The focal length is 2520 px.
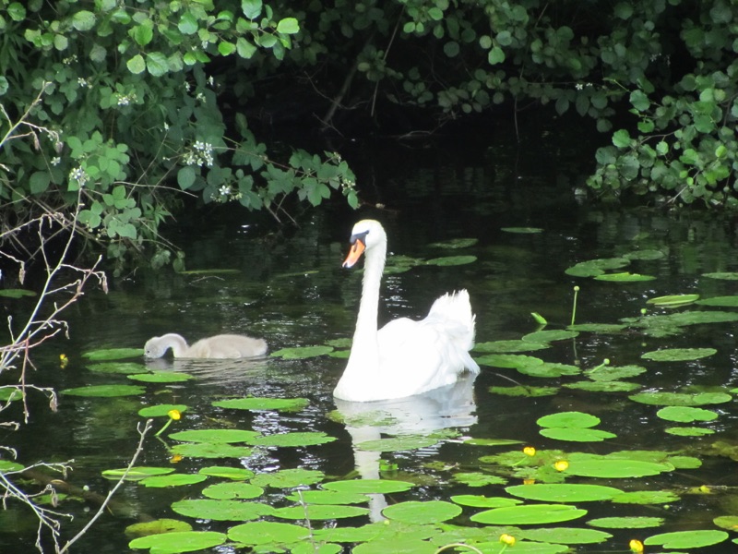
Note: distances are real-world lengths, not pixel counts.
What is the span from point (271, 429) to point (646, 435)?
1819 mm

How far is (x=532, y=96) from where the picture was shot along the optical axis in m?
30.0

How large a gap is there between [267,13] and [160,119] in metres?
4.20

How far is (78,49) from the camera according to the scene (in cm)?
1816

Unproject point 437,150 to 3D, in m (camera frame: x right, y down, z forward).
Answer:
(0.95, -1.75, 34.69)

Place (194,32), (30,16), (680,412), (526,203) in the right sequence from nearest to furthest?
(680,412)
(194,32)
(30,16)
(526,203)

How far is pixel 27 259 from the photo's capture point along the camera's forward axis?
20.7 metres

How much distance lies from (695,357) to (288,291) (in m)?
4.76

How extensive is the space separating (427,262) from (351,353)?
6303 mm

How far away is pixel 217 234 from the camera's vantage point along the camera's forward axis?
23.1 meters

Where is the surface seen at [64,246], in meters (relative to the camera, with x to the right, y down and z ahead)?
(-2.64, -0.27, 21.81)

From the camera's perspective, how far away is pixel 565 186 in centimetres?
2792

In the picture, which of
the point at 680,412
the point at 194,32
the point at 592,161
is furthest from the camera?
the point at 592,161

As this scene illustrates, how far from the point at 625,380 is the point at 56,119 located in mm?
6202

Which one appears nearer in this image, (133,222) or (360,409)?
(360,409)

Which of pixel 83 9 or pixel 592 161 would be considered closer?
pixel 83 9

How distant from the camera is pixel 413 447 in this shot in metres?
11.7

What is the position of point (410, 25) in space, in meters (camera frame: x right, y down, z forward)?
(0.36, -2.16, 21.64)

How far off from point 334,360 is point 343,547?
5795mm

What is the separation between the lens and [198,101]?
20.4 metres

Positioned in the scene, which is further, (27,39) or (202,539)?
(27,39)

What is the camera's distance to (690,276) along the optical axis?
1848cm

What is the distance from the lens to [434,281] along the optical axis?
18781 millimetres
